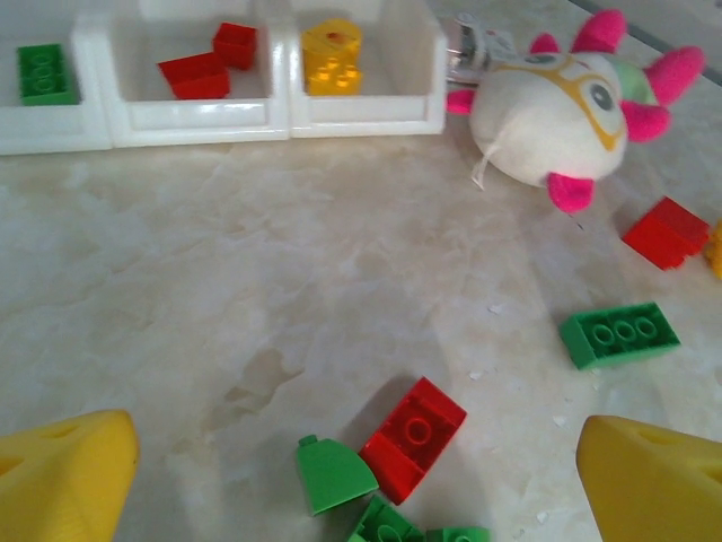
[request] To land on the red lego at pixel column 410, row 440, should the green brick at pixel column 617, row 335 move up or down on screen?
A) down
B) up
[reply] A
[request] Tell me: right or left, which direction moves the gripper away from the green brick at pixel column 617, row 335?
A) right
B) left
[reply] B
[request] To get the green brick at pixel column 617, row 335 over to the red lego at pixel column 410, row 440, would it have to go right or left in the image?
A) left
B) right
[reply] A
